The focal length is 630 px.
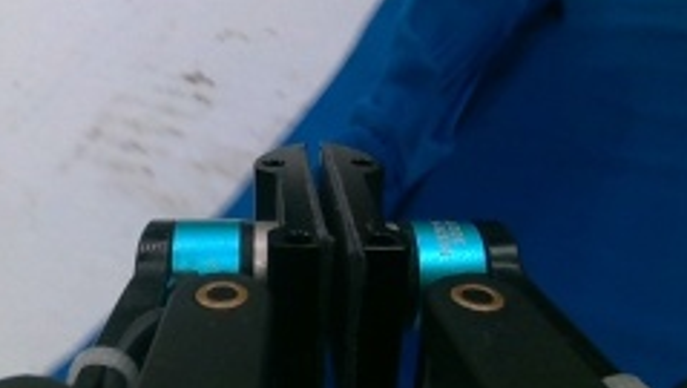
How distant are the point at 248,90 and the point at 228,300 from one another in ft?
0.660

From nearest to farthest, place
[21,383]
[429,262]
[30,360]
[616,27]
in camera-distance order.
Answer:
[21,383] < [429,262] < [30,360] < [616,27]

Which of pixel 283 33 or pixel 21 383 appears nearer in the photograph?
pixel 21 383

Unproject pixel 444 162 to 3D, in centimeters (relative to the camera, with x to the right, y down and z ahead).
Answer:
(3.5, -1.1, 23.1)

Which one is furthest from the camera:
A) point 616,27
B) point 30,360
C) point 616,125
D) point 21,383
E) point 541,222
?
point 616,27

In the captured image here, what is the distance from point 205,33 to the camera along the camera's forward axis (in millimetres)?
296

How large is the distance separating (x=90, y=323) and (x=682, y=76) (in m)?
0.235

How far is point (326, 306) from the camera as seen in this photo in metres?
0.090

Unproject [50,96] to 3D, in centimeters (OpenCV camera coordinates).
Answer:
(-13.5, -4.5, 27.2)

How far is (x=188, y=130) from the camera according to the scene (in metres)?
0.252

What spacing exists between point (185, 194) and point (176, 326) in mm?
168

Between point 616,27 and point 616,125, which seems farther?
point 616,27

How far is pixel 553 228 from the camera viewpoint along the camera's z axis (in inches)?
8.42

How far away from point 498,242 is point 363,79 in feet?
0.588

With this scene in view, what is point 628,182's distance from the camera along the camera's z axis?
22.5 cm

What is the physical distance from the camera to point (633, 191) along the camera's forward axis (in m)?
0.222

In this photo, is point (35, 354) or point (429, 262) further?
point (35, 354)

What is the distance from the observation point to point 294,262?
0.281 ft

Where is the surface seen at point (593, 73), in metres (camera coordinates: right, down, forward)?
(0.096, -0.047, 0.258)

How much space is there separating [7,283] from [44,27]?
0.161 meters

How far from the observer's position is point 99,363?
0.068 m

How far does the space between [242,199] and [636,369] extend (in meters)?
0.133

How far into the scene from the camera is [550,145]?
23.6 cm
